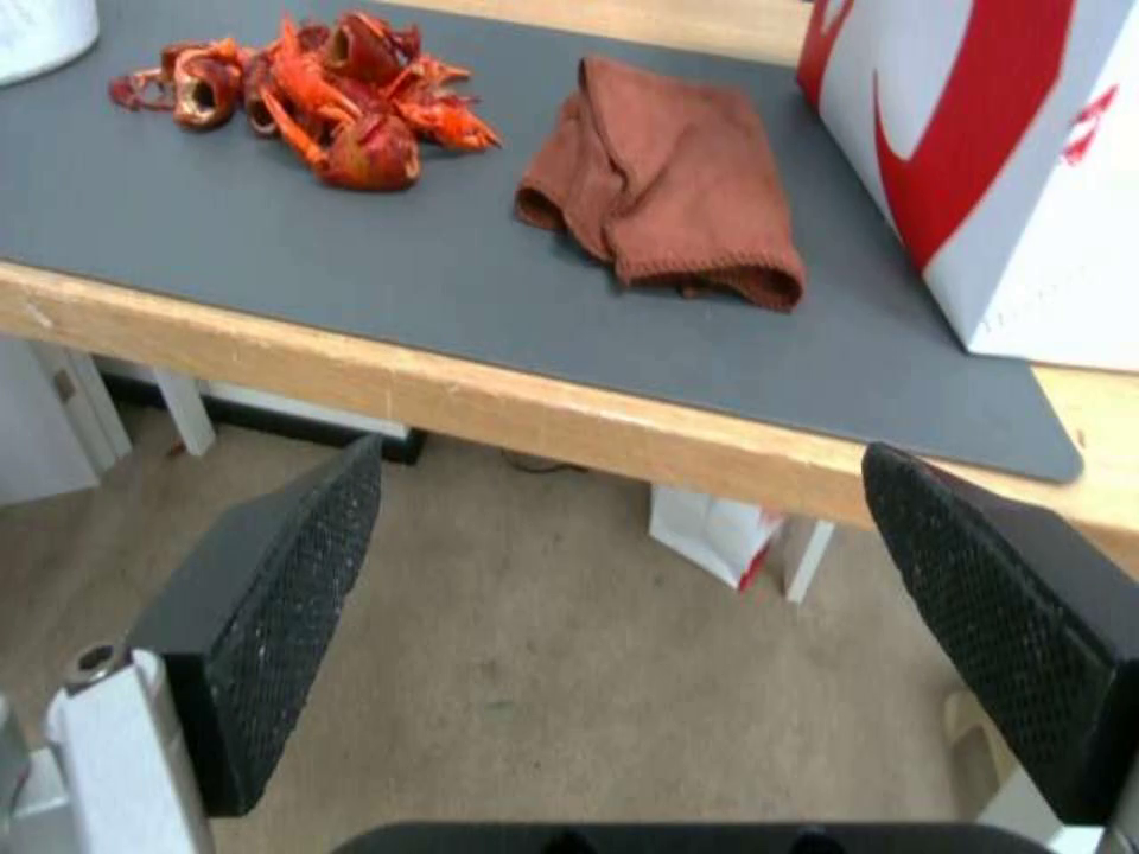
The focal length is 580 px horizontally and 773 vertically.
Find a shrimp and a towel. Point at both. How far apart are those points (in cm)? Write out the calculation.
Shrimp: pixel (320, 94), depth: about 30.1 cm
Towel: pixel (665, 177), depth: about 30.6 cm
Gap across the image: about 18.4 cm
Depth gap = 30.6 - 30.1 = 0.5 cm
Total distance = sqrt(gap across the image^2 + depth gap^2) = sqrt(18.4^2 + 0.5^2) = 18.4 cm
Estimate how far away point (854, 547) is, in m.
1.13
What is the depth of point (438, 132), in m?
0.32
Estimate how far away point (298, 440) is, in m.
1.19
